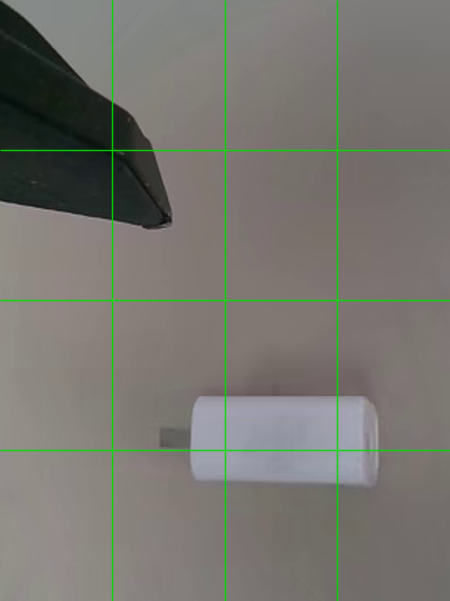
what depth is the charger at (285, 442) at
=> about 16.2cm
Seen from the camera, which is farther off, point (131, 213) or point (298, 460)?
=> point (298, 460)
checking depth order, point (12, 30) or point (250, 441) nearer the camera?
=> point (12, 30)
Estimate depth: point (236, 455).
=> about 16.5cm
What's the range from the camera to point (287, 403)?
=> about 16.7cm
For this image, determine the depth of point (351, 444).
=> about 15.6cm
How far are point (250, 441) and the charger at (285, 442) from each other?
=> about 1.0cm
